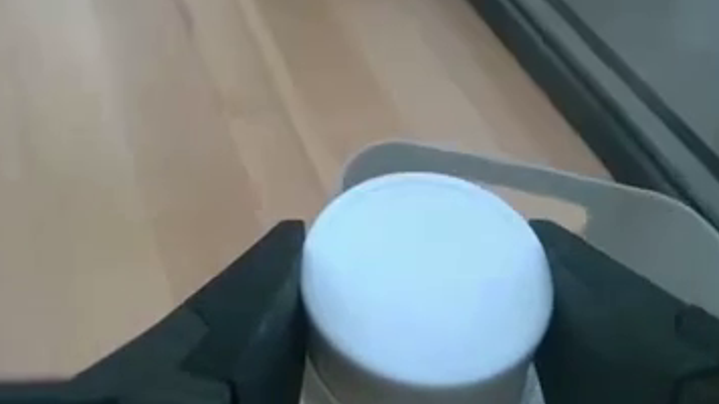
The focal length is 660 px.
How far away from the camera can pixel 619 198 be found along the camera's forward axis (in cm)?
24.7

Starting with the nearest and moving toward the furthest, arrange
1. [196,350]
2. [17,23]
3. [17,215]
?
[196,350]
[17,215]
[17,23]

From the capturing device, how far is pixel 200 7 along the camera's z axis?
38.4 centimetres

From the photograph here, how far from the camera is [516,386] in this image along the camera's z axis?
9.3cm

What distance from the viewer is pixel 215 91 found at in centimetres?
34.4

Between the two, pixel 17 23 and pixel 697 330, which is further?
pixel 17 23

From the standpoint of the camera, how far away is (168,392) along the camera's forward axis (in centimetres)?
5.7

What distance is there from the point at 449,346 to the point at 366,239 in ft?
0.07

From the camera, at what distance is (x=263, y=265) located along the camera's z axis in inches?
3.42

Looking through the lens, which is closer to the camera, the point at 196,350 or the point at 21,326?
the point at 196,350

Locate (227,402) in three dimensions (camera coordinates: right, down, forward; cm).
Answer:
(-1.2, 1.8, 6.0)

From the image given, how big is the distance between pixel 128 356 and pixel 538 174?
0.20m

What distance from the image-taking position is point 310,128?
341 millimetres

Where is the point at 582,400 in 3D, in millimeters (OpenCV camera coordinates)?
(27, 24, 82)

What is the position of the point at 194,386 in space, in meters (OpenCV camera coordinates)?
(-0.015, 0.016, 0.059)

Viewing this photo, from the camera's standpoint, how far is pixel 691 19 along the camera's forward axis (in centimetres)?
232.5

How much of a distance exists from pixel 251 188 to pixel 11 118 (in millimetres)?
119

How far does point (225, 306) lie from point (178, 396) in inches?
0.74

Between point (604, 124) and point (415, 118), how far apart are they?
108 millimetres

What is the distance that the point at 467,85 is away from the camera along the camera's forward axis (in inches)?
15.32

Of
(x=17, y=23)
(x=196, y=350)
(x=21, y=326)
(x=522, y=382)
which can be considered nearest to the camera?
(x=196, y=350)

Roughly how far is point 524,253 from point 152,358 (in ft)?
0.18

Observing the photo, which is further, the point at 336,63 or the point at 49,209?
the point at 336,63
